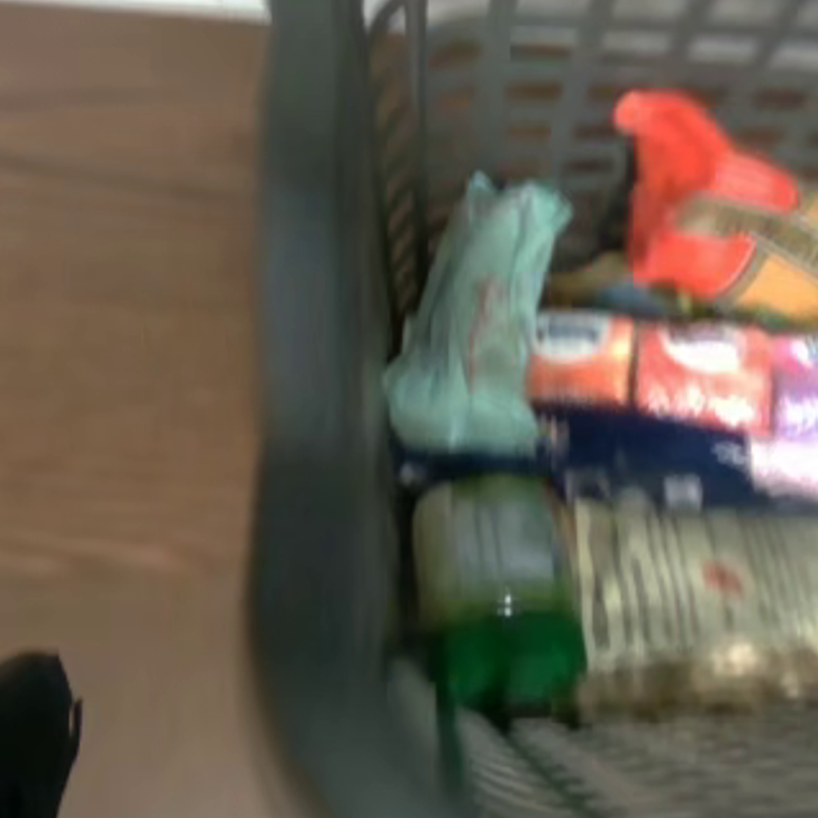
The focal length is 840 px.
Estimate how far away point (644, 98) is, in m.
0.32
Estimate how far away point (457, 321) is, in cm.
33.1
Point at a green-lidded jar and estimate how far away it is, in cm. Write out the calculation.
Position in the image: (488, 544)
Endpoints: (474, 481), (516, 708)
Size in pixels = √((516 − 474)² + (708 − 481)²) = 231 px
Real size ≈ 9.3 cm
Depth = focal length × real size ÷ size in pixels = 840 × 9.3 ÷ 231 = 33.8 cm
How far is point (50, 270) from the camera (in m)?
0.45
